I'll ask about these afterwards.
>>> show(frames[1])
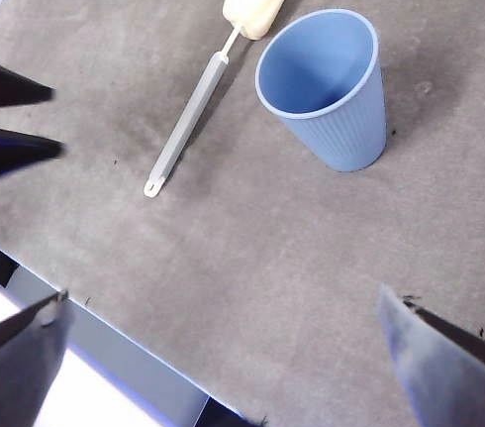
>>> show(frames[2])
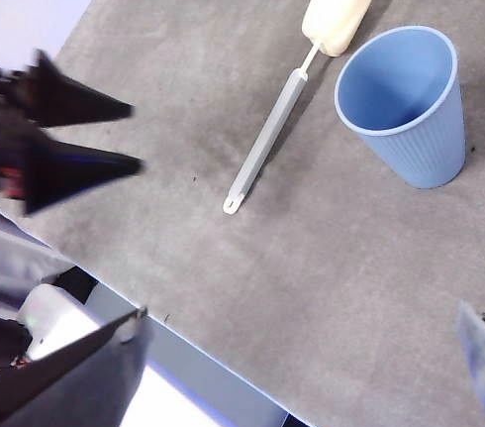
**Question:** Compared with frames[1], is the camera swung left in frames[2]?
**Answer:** yes

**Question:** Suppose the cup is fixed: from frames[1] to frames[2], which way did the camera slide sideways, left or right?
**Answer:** left

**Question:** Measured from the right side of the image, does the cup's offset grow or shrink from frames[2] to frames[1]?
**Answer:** grow

